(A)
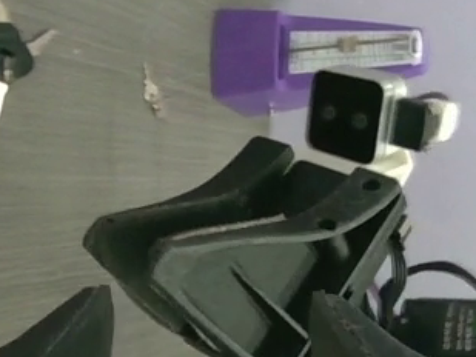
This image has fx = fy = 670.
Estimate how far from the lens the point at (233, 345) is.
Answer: 23.8 cm
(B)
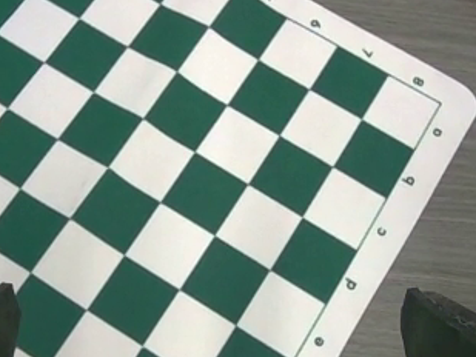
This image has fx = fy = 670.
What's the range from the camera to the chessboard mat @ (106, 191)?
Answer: 38.4 cm
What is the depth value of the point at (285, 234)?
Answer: 38.3 cm
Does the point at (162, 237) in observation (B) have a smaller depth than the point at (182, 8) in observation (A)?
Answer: Yes
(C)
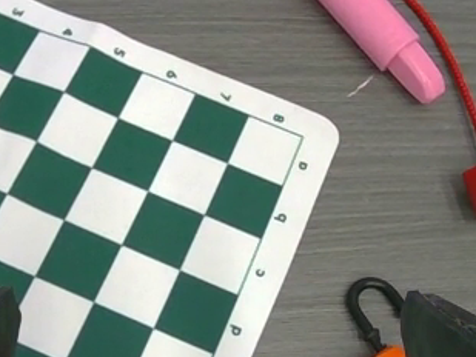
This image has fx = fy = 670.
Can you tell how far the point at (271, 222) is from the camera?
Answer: 40.2 cm
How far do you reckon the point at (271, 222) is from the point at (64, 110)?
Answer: 14.7 cm
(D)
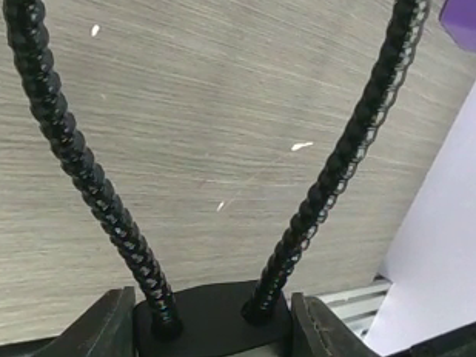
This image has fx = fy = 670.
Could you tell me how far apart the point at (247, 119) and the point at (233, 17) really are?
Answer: 8.0 cm
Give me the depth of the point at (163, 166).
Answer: 42.3 cm
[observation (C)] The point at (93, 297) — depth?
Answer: 37.2 cm
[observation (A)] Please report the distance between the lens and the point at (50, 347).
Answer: 10.1 cm
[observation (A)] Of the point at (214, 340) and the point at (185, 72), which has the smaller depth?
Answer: The point at (214, 340)
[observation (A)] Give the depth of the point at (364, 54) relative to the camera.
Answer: 64.5 cm
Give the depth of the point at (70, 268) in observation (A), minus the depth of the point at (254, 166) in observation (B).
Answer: 7.1 cm
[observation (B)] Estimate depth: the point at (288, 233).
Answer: 38.3 cm
